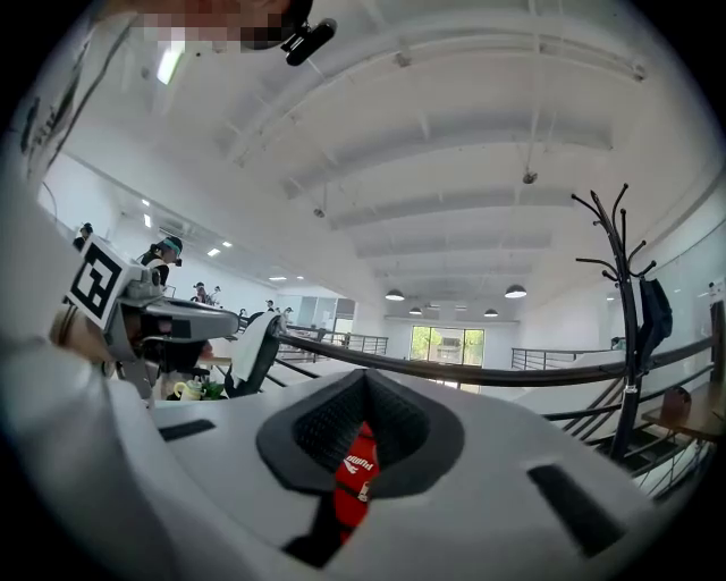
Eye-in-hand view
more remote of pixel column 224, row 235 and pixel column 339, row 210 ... pixel column 339, row 210
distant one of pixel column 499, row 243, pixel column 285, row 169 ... pixel column 499, row 243
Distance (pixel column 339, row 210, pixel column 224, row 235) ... 8 ft
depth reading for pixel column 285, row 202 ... 11 ft
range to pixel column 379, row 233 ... 15 ft
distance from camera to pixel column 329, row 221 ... 14 ft
